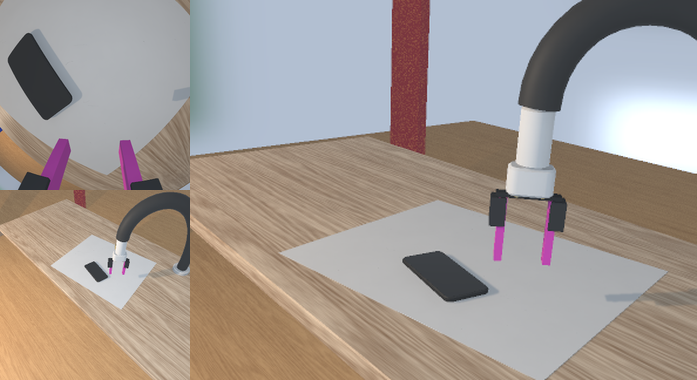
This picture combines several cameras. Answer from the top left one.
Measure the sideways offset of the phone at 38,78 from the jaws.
left by 95 mm

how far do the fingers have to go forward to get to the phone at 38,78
65 mm

